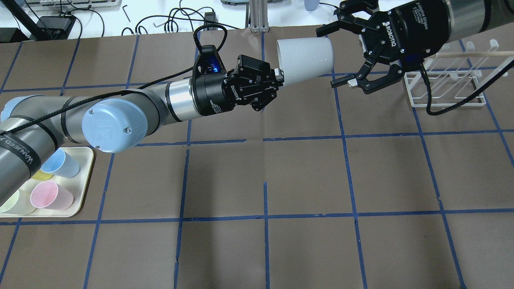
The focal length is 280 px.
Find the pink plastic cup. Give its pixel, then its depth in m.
(45, 194), 0.805 m
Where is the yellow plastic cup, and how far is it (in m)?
(39, 175), 0.837 m
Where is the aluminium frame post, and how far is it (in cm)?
(258, 9), 97.3 cm
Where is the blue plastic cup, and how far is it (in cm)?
(62, 164), 80.6 cm
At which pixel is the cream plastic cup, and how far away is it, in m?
(21, 204), 0.778 m
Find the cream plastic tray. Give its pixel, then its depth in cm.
(78, 185), 85.1 cm
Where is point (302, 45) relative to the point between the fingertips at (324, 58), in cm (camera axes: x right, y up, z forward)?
-3.8, 1.3, -2.1
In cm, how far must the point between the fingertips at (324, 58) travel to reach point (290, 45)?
6.4
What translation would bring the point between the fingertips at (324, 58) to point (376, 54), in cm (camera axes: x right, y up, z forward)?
6.9, -0.7, -4.0
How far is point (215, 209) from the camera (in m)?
0.801
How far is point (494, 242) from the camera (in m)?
0.730
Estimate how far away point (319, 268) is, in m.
0.719
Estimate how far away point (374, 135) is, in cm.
86.6
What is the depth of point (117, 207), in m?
0.821
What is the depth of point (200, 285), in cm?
72.1
